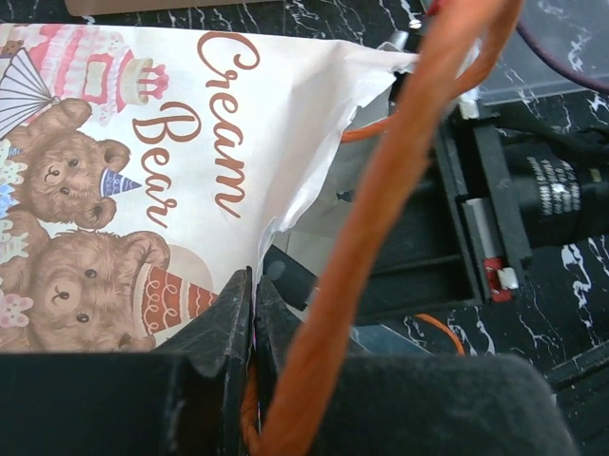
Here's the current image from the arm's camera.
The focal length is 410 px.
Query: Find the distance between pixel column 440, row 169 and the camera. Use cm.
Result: 20.6
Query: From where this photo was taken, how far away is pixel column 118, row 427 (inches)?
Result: 1.2
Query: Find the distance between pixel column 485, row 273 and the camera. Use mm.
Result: 197
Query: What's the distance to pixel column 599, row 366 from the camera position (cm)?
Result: 37.7
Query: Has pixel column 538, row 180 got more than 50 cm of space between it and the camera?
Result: Nope.
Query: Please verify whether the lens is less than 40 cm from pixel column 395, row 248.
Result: Yep.
